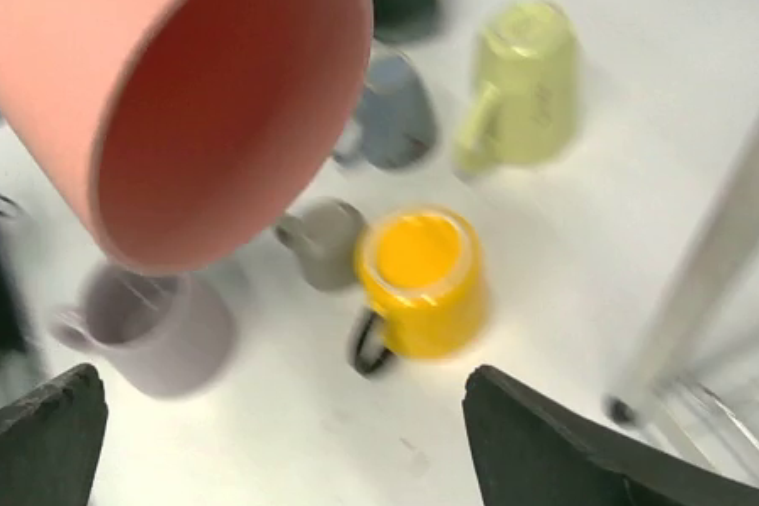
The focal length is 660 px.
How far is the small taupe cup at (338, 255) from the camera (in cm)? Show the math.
True size: about 6.9 cm
Endpoints: (308, 209), (355, 281)
Size in pixels = sqrt((355 - 308)^2 + (281 - 209)^2) = 86 px
Distance from the camera = focal length * true size / size in pixels = 660 * 6.9 / 86 = 53.0 cm
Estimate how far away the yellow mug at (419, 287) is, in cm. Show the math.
True size: about 10.8 cm
Endpoints: (419, 207), (419, 357)
Size in pixels = 357 - 207 = 150 px
Distance from the camera = focal length * true size / size in pixels = 660 * 10.8 / 150 = 47.5 cm
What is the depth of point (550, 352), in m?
0.469
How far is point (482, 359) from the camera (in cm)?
48.0
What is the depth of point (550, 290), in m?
0.491
